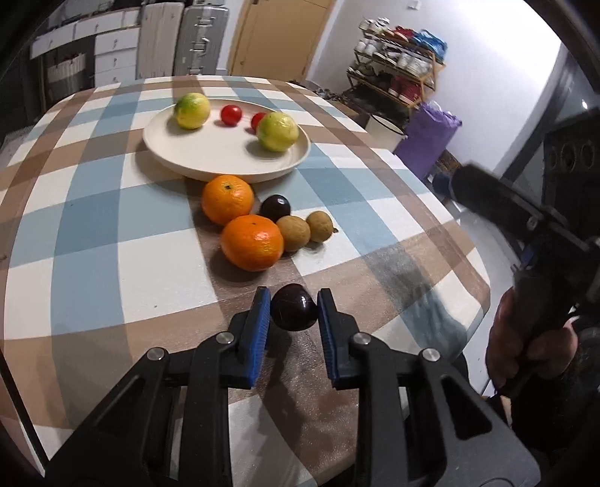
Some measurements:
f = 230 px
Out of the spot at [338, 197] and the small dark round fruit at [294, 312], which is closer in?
The small dark round fruit at [294, 312] is in front.
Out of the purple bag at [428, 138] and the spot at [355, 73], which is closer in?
The purple bag at [428, 138] is in front.
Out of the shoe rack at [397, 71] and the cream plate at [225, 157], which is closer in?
The cream plate is in front.
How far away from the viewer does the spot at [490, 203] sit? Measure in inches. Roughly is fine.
3 inches, roughly.
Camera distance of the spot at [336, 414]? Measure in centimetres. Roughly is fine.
11 centimetres or so.
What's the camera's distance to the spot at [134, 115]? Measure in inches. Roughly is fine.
Depth: 10 inches.
